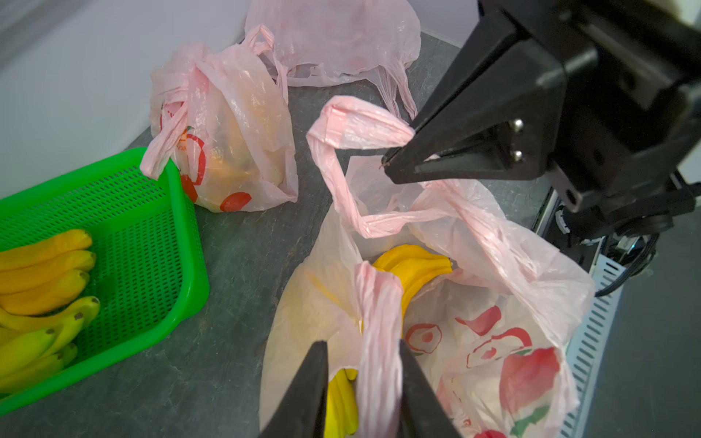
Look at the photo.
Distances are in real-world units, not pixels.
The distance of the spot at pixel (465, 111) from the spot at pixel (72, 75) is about 62.6cm.
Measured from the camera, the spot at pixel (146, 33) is 45.9cm away.
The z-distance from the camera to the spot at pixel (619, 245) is 36.9cm.
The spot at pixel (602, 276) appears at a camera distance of 36.0cm.
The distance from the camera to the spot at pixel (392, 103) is 47.9cm.
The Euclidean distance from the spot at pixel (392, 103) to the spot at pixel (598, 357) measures 48.4cm.
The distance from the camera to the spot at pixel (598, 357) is 33.0cm.
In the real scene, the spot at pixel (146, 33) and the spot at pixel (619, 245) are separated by 87.1cm, point to point.
